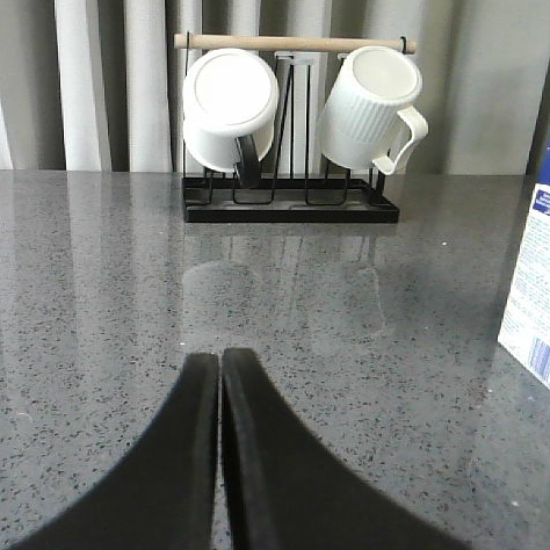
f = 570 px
Tell me the width of the cup at pixel 368,108 in the real world. Use centimetres. Just the number. -> 9.6
What is the distance between the camera and the cup at pixel 368,108 (centimetres)? Just the number. -> 52.0
